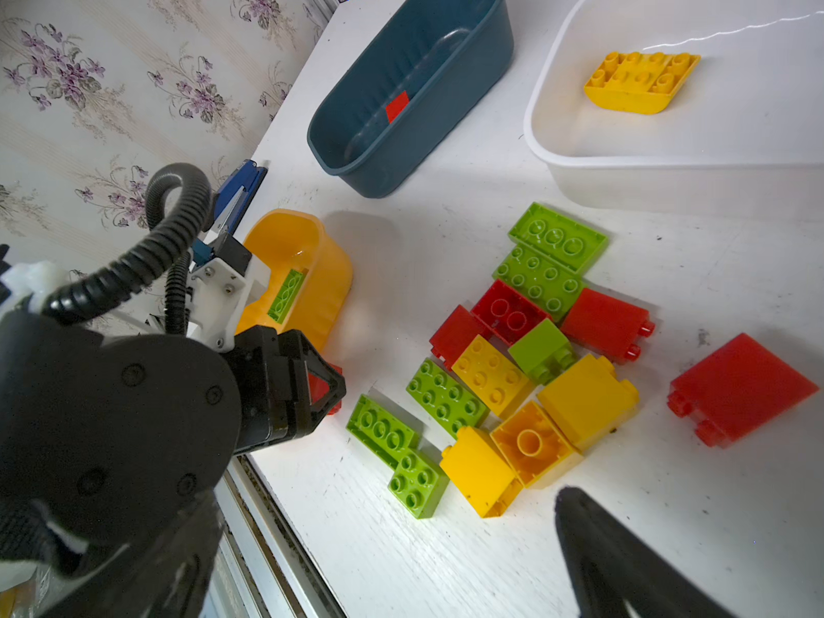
In the wrist camera image, does the white tray @ [743, 119] need to be moved right or left to be at the oblong green lego @ [379, 430]?
Answer:
left
Is the yellow brick @ [475, 466] or the green brick @ [444, 397] located closer to the gripper's fingertips?
Answer:
the yellow brick
The oblong green lego @ [379, 430] remains still. In the picture, must the white tray @ [743, 119] travel down or up to get to it?
Answer:
down
